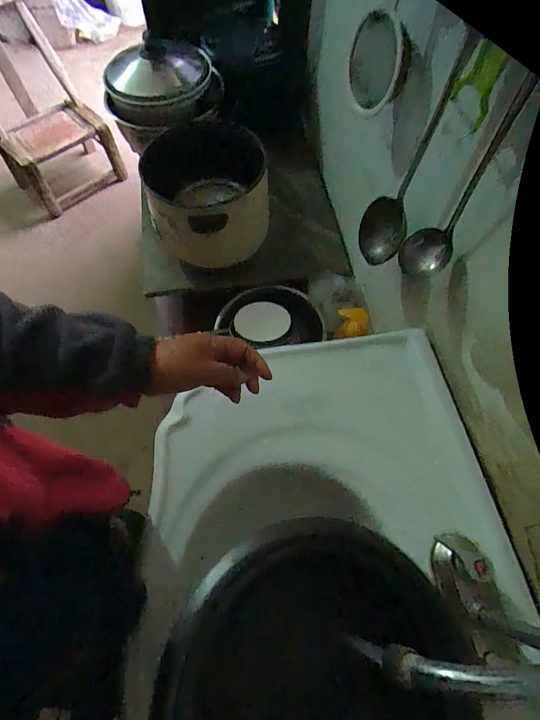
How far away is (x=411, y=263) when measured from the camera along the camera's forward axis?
52.8cm

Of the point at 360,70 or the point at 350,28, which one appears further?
the point at 360,70

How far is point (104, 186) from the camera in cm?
195.8

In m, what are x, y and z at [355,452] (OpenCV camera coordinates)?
(0.121, 0.131, 0.531)

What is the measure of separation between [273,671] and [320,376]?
0.353 metres

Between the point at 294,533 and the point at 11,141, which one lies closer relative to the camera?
the point at 294,533

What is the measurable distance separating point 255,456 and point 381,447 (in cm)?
17.8

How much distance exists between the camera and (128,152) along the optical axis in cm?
178.9

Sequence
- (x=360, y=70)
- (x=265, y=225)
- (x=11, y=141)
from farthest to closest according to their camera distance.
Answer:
(x=11, y=141), (x=265, y=225), (x=360, y=70)

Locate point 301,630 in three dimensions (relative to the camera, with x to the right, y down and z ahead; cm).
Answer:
(2.9, 24.7, 34.5)

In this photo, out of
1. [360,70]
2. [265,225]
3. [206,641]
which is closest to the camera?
[206,641]

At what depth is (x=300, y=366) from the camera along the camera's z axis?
575 mm

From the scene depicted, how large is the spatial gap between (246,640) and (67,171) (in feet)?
7.467

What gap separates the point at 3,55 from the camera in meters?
1.775

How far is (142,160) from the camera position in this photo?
39.88 inches

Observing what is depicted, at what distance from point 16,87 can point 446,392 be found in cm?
243.5

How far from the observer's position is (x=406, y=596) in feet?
1.297

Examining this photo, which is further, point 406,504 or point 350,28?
point 350,28

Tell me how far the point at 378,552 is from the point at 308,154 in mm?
848

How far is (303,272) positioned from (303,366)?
540mm

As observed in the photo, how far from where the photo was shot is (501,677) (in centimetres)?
25.0

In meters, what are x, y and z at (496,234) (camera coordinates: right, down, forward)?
(0.264, -0.146, 0.439)

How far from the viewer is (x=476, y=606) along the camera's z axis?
0.426 metres
